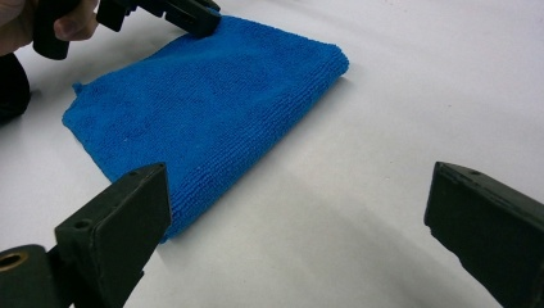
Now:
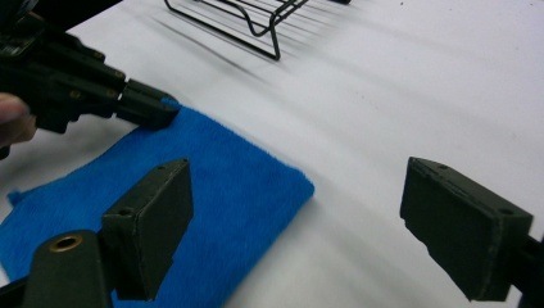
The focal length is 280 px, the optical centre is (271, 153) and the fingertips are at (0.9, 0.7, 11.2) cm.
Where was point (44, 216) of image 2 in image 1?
[107, 96]
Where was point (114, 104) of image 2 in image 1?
[166, 1]
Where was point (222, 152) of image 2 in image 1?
[263, 43]
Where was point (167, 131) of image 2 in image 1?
[211, 37]
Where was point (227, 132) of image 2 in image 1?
[267, 28]
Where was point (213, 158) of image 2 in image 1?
[255, 49]
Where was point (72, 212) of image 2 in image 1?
[132, 89]
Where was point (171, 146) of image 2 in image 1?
[214, 47]
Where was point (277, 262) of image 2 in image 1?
[310, 131]
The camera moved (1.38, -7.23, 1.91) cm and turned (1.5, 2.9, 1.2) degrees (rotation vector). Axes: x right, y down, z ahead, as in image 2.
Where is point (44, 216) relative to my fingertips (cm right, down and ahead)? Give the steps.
Same point in image 1: (107, 96)
Lens distortion: small
Without the rotation = (107, 96) rotated by (-1.5, -2.9, -1.2) degrees = (87, 106)
Disparity in y = 106 - 216 = -110 px
Pixels from centre = 106 - 153 = -47 px
Depth = (focal length * move down - pixels from centre * move ahead) / disparity = (280 * (-7.23) - (-47) * 1.91) / (-110) = (-2024.4 - (-89.77)) / (-110) = -1934.63 / (-110) = 17.6 cm
Right of the camera ≈ -14.5 cm
Down from the camera ≈ 3.9 cm
Offset = (right, down, depth) - fingertips = (-14.5, 3.9, 17.6) - (0.9, 0.7, 11.2) = (-15.4, 3.2, 6.4) cm
Between the fingers? no
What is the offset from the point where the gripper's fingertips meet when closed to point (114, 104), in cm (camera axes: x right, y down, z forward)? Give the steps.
Same point in image 1: (166, 1)
Lens distortion: small
Without the rotation = (166, 1) rotated by (-1.5, -2.9, -1.2) degrees = (148, 10)
Disparity in y = 10 - 104 = -94 px
Pixels from centre = 10 - 153 = -143 px
Depth = (focal length * move down - pixels from centre * move ahead) / disparity = (280 * (-7.23) - (-143) * 1.91) / (-94) = (-2024.4 - (-273.13)) / (-94) = -1751.27 / (-94) = 18.6 cm
Right of the camera = (x - centre x) * depth / focal length = (114 - 271) * 18.6 / 280 = -10.4 cm
Down from the camera = (y - centre y) * depth / focal length = (104 - 153) * 18.6 / 280 = -3.3 cm
Offset = (right, down, depth) - fingertips = (-10.4, -3.3, 18.6) - (0.9, 0.7, 11.2) = (-11.3, -4.0, 7.4) cm
Between the fingers? no
